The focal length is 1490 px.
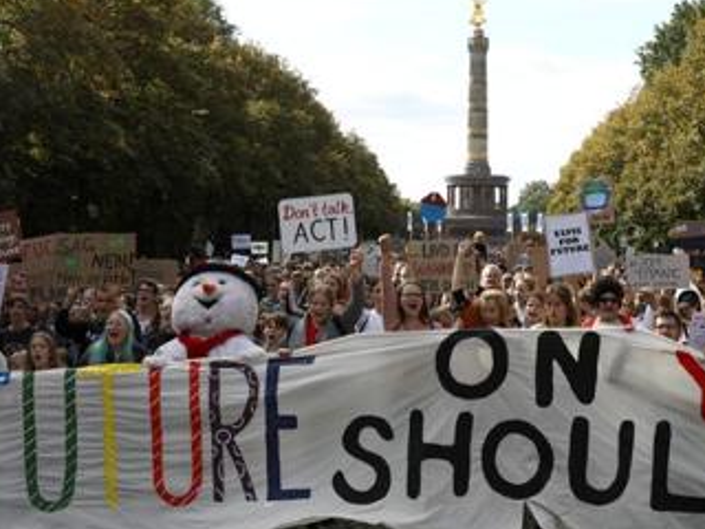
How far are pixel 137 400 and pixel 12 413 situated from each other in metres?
0.70

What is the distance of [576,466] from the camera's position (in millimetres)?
8038

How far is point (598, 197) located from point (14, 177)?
1936 cm

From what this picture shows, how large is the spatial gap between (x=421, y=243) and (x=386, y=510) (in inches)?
425

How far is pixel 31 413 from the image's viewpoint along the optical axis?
8.33m

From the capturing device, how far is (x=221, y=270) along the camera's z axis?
357 inches

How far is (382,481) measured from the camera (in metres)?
8.21

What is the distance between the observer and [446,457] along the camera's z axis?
8.17m

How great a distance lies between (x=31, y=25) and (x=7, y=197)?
5675 millimetres

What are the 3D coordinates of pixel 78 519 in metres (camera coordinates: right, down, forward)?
(-1.49, 1.39, 8.20)

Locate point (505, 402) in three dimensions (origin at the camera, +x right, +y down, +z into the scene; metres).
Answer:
(0.84, 0.76, 8.15)

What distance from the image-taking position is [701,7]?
75.7 meters

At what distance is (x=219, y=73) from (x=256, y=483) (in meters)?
41.0

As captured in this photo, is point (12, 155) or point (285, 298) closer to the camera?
point (285, 298)

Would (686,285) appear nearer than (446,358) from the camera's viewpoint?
No

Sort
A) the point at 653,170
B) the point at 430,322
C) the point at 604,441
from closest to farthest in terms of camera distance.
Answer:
the point at 604,441 → the point at 430,322 → the point at 653,170

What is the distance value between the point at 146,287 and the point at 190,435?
14.9 ft

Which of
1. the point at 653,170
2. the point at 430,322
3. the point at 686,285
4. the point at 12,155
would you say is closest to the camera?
the point at 430,322

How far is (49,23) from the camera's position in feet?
100

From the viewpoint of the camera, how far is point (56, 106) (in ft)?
104

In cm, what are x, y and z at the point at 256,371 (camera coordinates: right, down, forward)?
(-53, 60, 834)

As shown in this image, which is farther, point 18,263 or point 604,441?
point 18,263

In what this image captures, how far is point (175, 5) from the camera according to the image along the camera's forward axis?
42238mm
